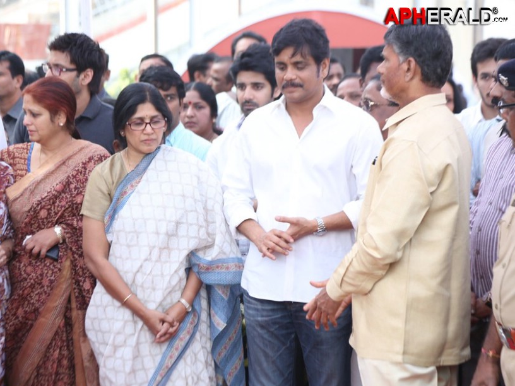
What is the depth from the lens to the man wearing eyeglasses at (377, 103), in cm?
451.2
